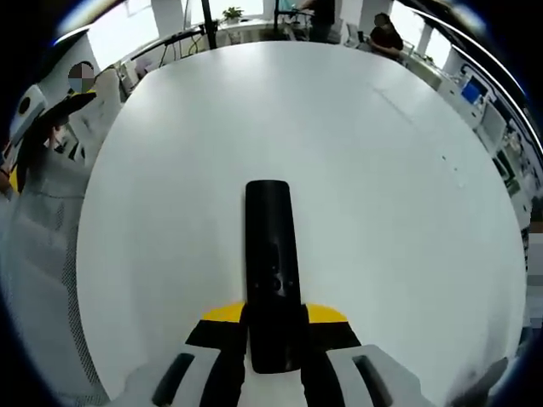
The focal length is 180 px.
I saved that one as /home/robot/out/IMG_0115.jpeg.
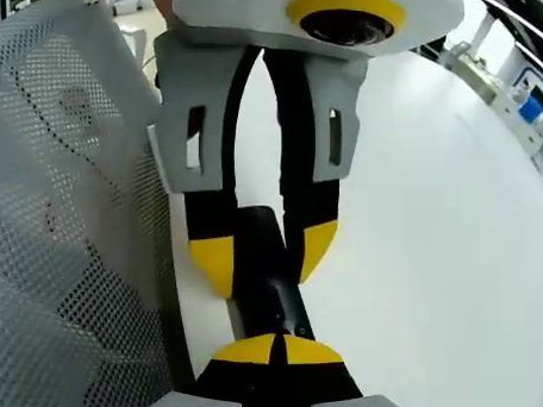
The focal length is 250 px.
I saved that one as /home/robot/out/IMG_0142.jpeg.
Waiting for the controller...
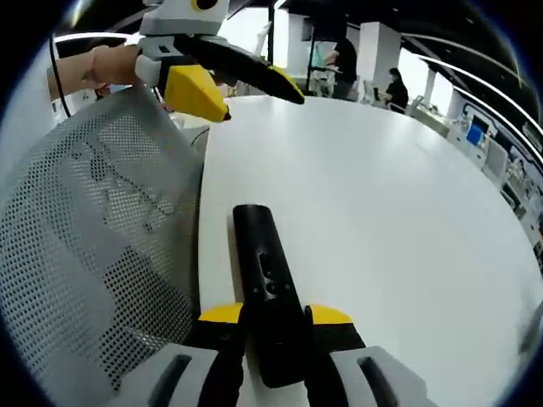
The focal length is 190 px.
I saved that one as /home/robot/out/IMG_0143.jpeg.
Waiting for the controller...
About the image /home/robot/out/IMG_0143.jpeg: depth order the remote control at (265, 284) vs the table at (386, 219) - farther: The table
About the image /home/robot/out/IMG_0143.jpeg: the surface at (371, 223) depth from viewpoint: 186 mm
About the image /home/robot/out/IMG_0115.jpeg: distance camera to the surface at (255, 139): 200 mm
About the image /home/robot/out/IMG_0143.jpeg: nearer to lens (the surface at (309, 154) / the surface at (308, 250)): The surface at (308, 250)
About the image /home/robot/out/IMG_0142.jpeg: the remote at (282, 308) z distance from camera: 141 mm
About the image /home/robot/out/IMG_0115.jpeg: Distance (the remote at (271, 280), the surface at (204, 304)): 63 mm
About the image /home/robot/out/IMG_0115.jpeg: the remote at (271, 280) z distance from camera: 109 mm
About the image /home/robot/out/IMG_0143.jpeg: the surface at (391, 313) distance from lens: 111 mm
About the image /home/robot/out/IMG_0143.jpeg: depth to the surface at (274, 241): 143 mm
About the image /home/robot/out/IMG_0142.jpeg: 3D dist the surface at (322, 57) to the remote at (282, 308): 137 mm
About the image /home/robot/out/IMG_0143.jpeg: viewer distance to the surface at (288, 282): 116 mm
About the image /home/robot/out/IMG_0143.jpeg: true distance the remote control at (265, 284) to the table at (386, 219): 165 mm
